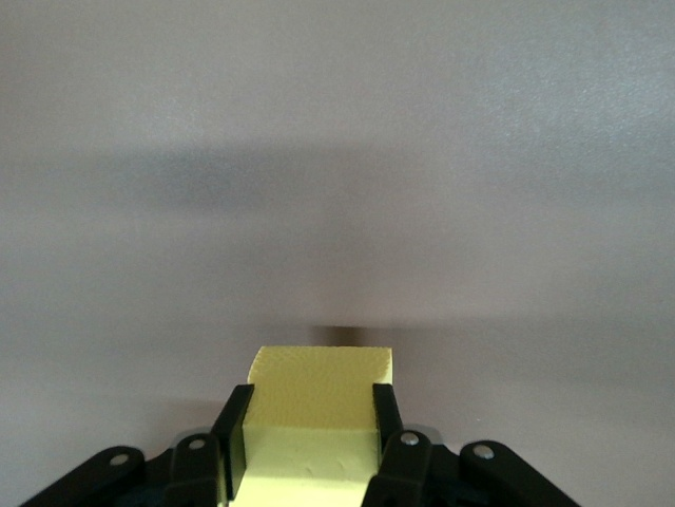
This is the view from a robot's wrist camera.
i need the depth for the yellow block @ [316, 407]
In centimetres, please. 14.8 cm or so.
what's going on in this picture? a black gripper is holding a yellow spongy-looking block over a smooth grey surface.
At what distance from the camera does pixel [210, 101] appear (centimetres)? Roughly 19.4 cm.
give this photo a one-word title grip
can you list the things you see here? a yellow foam-like block, two black gripper fingers with screws, and a plain grey surface.
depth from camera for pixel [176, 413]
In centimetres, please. Roughly 24.8 cm from the viewpoint.
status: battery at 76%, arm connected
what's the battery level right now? the battery is at 76%.
